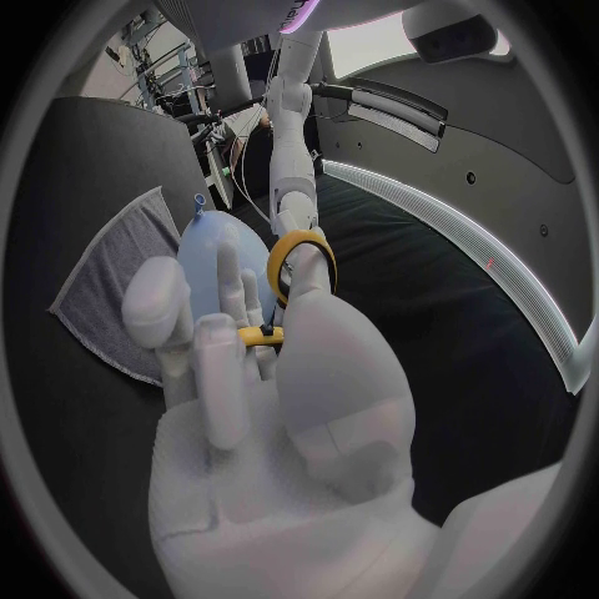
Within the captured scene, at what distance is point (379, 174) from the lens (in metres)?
1.586

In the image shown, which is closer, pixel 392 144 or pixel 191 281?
pixel 191 281

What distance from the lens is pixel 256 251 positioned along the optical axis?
24.5cm

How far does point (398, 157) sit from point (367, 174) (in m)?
0.520

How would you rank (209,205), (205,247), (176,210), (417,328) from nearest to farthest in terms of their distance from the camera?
(205,247)
(176,210)
(209,205)
(417,328)

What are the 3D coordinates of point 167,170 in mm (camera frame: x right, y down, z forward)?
(-327, -265, 310)

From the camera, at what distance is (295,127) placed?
325 millimetres

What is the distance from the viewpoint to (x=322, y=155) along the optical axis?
2552 mm

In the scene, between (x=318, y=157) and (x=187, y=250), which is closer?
(x=187, y=250)

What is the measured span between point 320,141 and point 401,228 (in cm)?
211.2

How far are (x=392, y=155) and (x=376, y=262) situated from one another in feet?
3.530

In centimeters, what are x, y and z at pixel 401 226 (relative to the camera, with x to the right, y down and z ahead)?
(98.7, -54.1, 132.9)

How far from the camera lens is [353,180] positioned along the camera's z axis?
205.6cm

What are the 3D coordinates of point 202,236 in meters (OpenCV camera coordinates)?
(-0.124, -0.067, 0.199)

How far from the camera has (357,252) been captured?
4.095 feet

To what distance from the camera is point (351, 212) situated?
1.646 m

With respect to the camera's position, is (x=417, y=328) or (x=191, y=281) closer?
(x=191, y=281)

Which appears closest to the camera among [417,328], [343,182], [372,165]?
[417,328]

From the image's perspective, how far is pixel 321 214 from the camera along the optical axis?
1.756 metres

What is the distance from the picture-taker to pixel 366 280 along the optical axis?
1.070 meters

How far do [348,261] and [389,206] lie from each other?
933 mm

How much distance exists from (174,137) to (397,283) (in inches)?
50.05

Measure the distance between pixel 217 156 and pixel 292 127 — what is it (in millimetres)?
1598
